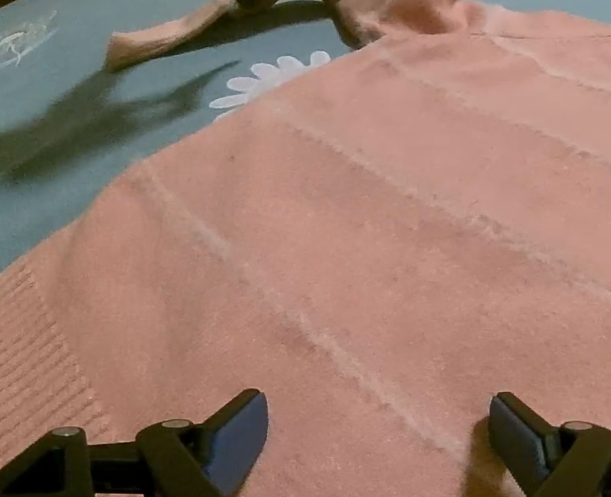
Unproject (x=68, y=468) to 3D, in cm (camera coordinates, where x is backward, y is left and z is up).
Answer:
(-7.3, 4.2, -3.6)

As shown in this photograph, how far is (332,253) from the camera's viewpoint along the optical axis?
203 mm

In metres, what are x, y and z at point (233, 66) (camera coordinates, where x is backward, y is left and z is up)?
(-0.370, 0.059, 0.140)

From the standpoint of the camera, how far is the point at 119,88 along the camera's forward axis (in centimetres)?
37.7

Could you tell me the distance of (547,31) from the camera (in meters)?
0.359

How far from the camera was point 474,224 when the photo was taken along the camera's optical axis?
0.205 meters

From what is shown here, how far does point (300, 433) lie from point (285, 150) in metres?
0.154

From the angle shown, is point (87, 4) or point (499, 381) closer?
point (499, 381)

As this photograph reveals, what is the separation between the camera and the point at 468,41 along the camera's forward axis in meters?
0.342

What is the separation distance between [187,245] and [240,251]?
26 millimetres

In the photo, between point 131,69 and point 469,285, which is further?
point 131,69

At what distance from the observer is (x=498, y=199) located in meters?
0.216

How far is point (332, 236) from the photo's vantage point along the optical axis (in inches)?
8.28

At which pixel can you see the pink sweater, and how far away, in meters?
(465, 239), 0.200 meters

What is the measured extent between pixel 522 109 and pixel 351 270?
0.160 meters

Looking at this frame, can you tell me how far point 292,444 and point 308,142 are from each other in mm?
163

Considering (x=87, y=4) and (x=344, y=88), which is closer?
(x=344, y=88)

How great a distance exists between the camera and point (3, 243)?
25.4cm
